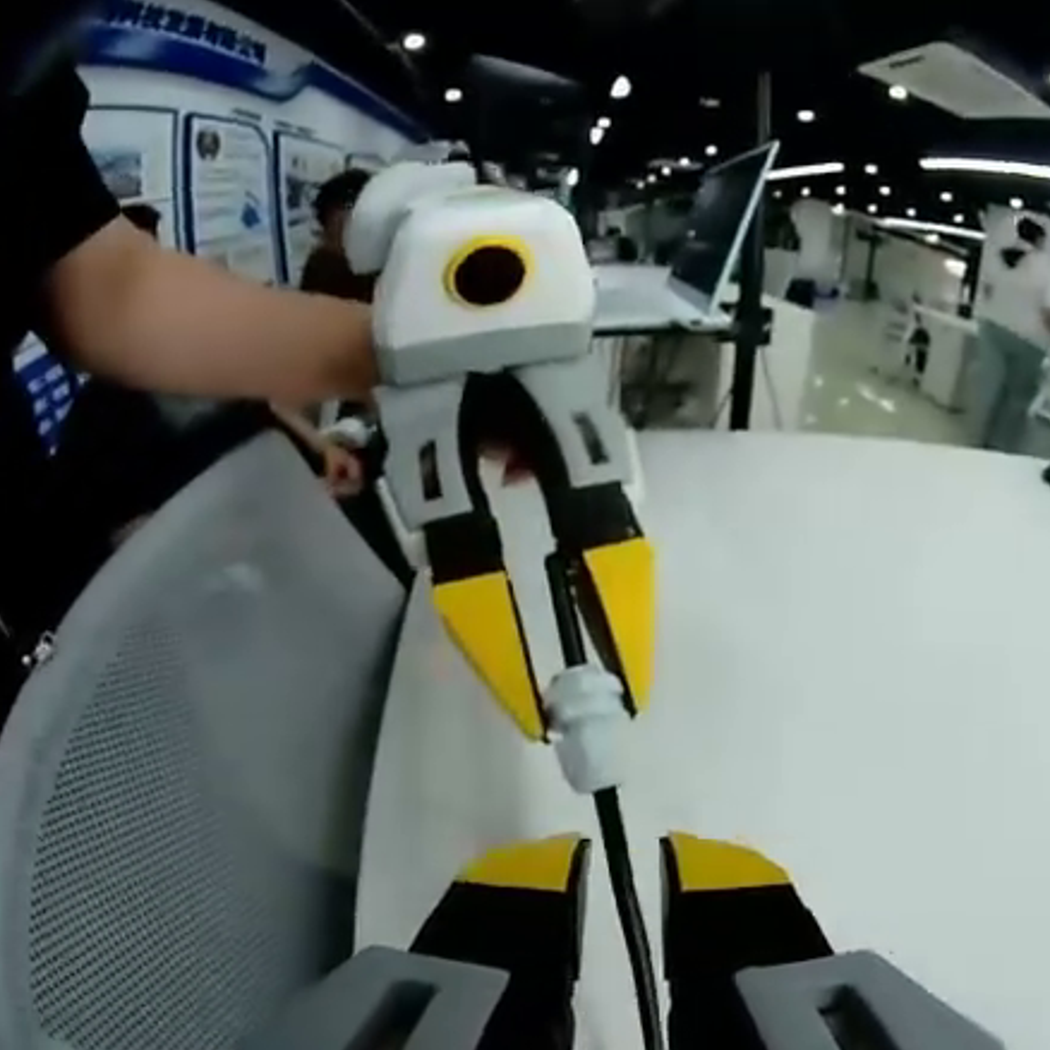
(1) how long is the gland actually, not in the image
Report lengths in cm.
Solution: Somewhere around 3.2 centimeters.
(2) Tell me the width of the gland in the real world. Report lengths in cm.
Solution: The gland: about 2.0 centimeters.
